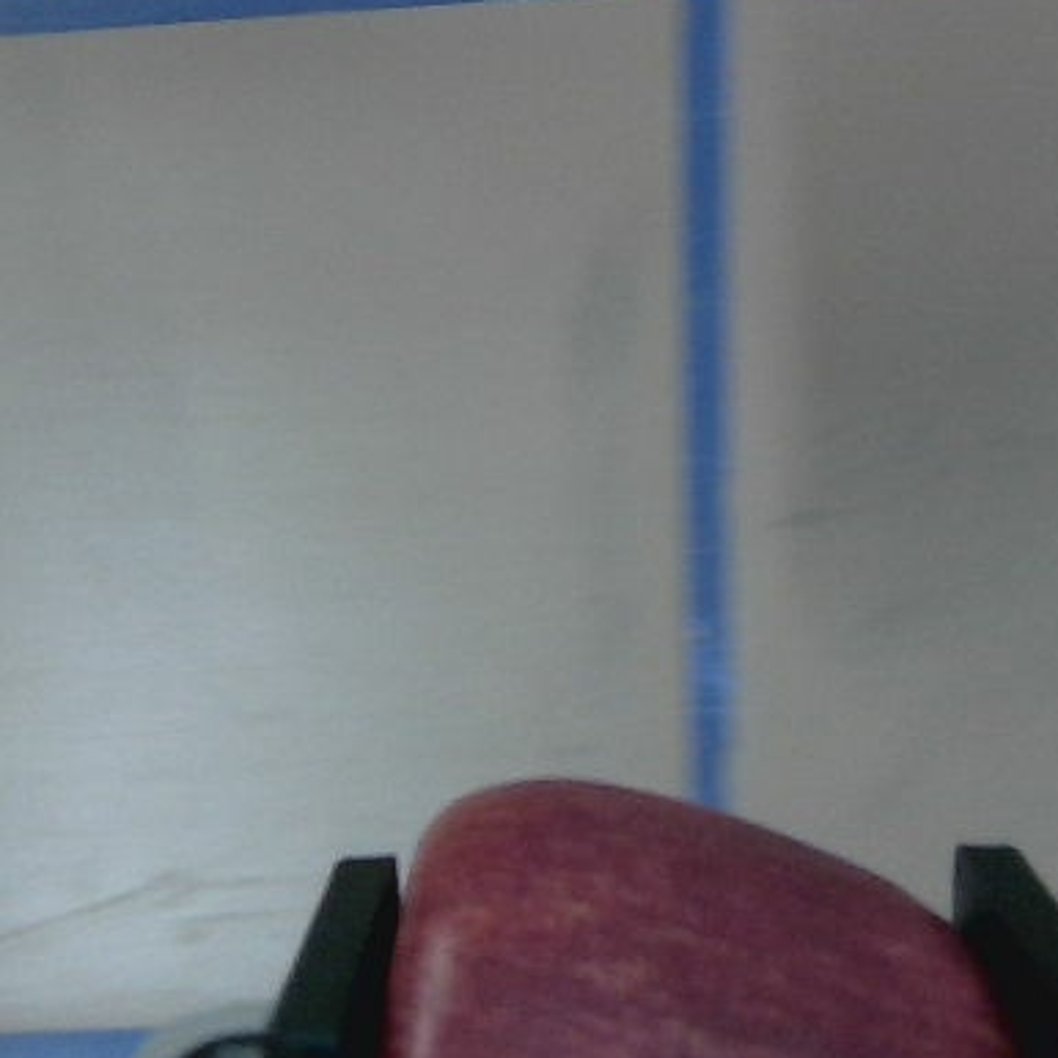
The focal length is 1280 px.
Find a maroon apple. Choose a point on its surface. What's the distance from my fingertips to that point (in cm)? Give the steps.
Where the fingertips would meet: pixel (671, 911), depth: about 16.0 cm
Maroon apple: pixel (611, 946), depth: about 13.6 cm
Ahead = object depth - fingertip depth = 13.6 - 16.0 = -2.4 cm
Right of the fingertips: about -0.8 cm
Down from the fingertips: about -0.5 cm
Distance = sqrt(ahead^2 + right^2 + down^2) = sqrt((-2.4)^2 + (-0.8)^2 + (-0.5)^2) = 2.6 cm
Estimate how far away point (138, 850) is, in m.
0.30
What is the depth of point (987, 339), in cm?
27.3
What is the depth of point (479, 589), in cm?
28.4
